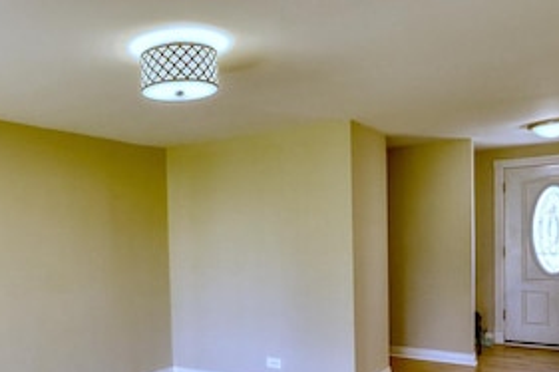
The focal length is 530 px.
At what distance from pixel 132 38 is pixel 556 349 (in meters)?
6.27

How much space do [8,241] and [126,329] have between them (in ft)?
4.88

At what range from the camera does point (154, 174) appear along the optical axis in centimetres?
506

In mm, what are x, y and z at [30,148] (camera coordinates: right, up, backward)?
(-1872, 298, -3738)

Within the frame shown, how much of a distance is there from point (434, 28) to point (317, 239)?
2288mm

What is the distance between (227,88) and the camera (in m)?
3.21

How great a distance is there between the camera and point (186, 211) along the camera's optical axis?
16.8 ft

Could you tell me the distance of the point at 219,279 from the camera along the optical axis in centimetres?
493

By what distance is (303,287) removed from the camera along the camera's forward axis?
4.56 m

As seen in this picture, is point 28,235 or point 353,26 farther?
point 28,235

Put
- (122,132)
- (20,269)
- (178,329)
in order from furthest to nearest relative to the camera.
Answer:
(178,329) > (122,132) > (20,269)

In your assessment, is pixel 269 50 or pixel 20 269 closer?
pixel 269 50

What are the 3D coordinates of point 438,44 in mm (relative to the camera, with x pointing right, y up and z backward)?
(670, 615, -2780)

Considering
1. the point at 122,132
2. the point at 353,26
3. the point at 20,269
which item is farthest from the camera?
the point at 122,132

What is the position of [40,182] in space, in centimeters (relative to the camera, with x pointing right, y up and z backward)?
(-183, 4, -379)

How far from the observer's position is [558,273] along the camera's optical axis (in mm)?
6815

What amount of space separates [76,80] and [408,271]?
4.48m

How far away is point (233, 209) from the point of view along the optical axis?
4.91 metres

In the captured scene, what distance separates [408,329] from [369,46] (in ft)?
13.9

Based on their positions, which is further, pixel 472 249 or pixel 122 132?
pixel 472 249

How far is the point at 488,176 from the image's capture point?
282 inches

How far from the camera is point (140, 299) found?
4.71 metres

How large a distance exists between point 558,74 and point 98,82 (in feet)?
8.52
